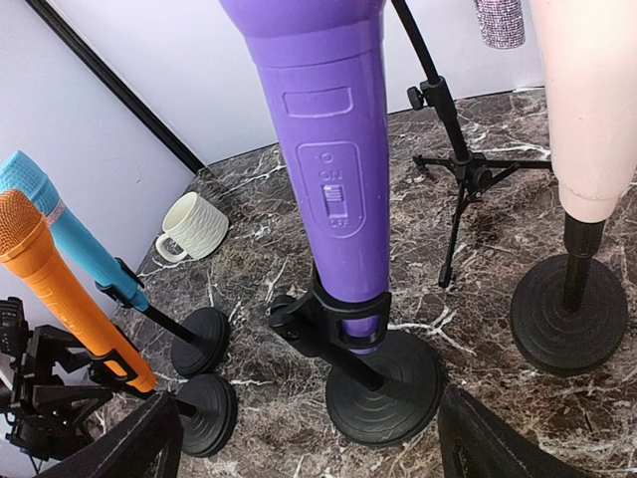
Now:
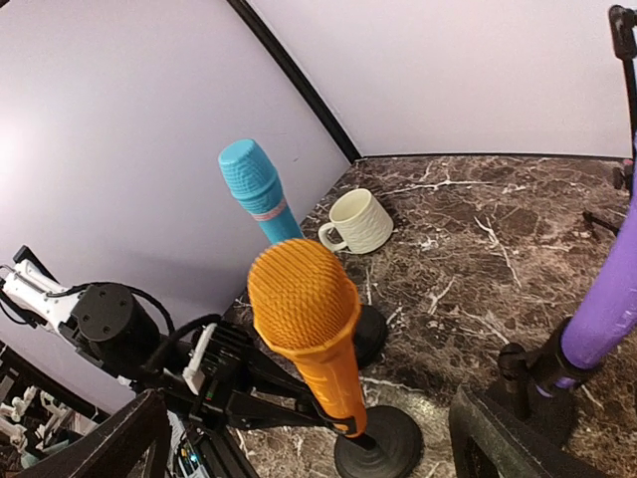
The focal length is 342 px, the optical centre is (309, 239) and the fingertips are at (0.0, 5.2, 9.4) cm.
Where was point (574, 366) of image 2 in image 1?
[345, 302]
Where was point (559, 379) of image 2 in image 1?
[344, 325]
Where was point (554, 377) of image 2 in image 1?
[337, 324]
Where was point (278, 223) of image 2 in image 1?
[64, 233]
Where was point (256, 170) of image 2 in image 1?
[21, 178]
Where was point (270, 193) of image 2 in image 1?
[41, 199]
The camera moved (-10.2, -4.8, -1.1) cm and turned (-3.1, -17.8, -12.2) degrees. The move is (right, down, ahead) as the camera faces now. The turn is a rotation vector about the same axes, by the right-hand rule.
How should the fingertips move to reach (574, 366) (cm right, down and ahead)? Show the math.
Same point in image 1: (345, 302)
Lens distortion: too large to triangulate
Estimated depth: about 14.9 cm
Right of the camera: about 15.6 cm
Down from the camera: about 7.5 cm
From the fingertips = (right, down, depth) - fingertips = (15.6, 7.5, 14.9) - (0.0, 5.2, 9.4) = (15.6, 2.3, 5.5) cm
Between the fingers? no
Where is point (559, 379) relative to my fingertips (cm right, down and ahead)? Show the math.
Same point in image 1: (344, 325)
Lens distortion: too large to triangulate
Estimated depth: about 16.3 cm
Right of the camera: about 15.9 cm
Down from the camera: about 8.9 cm
From the fingertips = (right, down, depth) - fingertips = (15.9, 8.9, 16.3) - (0.0, 5.2, 9.4) = (15.9, 3.7, 6.9) cm
Between the fingers? no
